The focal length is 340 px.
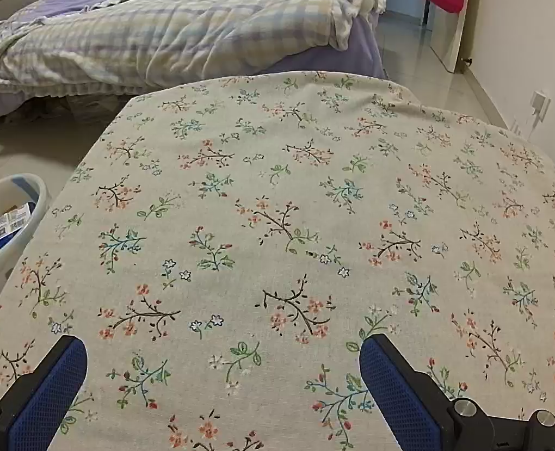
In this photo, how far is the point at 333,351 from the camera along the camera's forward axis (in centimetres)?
20.9

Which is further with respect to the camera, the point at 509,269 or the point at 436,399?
the point at 509,269

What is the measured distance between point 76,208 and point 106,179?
0.049m

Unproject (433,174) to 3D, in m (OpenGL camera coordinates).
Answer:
(0.187, 0.062, -0.367)

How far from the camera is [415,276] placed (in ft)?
0.844

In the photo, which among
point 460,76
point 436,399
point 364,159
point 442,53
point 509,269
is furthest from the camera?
point 442,53

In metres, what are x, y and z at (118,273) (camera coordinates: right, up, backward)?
(-0.124, -0.038, -0.241)

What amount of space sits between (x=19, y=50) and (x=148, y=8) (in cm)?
49.6

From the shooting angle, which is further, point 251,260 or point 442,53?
point 442,53

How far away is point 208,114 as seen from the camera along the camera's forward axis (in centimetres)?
42.3

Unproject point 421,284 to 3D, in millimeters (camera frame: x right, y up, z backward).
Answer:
(119, -46, -252)

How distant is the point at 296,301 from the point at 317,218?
0.295 feet

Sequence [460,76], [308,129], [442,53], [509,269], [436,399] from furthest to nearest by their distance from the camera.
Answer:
[442,53] → [460,76] → [308,129] → [509,269] → [436,399]

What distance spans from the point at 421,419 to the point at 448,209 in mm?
302

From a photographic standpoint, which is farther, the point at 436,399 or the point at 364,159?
the point at 364,159

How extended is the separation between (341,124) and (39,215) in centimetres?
38.2

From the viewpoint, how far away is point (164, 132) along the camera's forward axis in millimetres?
391

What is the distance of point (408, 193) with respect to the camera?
0.331 meters

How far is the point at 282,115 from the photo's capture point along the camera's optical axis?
42.2 centimetres

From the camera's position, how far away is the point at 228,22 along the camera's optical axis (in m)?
0.542

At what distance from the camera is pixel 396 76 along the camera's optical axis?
5.296 feet

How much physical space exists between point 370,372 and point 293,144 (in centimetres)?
31.2

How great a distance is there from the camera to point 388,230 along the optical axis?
291 mm
